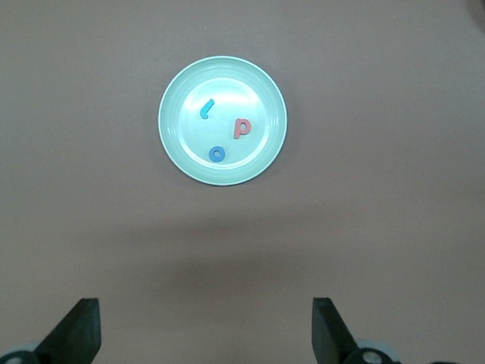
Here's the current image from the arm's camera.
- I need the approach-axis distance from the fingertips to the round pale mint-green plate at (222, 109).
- ~0.417 m.
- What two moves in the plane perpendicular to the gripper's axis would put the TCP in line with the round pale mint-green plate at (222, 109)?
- Left 0.003 m, up 0.121 m.
